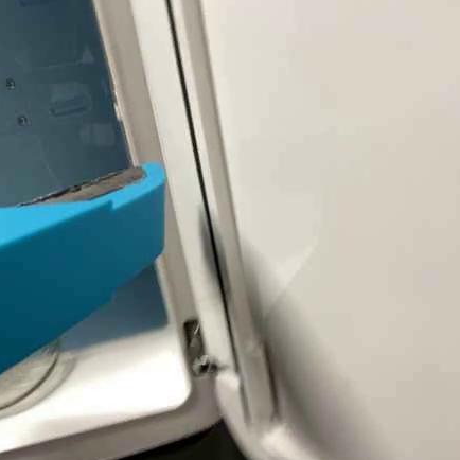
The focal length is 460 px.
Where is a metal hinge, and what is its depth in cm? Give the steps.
Location: (204, 366)
Opposite edges: (184, 324), (209, 375)
Span in the image = √((209 − 184)² + (375 − 324)²) = 57 px
True span ≈ 2.8 cm
Distance = focal length × true span / span in the image = 460 × 2.8 / 57 = 22.6 cm
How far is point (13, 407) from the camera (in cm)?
28.9
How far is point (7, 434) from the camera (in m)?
0.268
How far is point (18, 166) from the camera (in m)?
0.398
